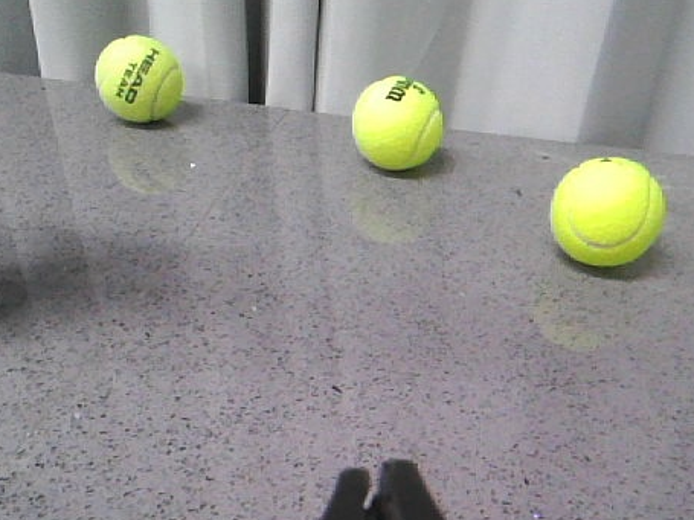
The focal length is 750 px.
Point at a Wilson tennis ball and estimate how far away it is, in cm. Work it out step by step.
Pixel: (606, 203)
Opposite edges: (551, 211), (665, 211)
Apparent size = 665 - 551 = 114 px
True size: about 6.6 cm
Distance = focal length * true size / apparent size = 750 * 6.6 / 114 = 43.4 cm
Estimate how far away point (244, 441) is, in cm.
33.2
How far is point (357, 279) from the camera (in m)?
0.449
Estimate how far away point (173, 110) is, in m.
0.616
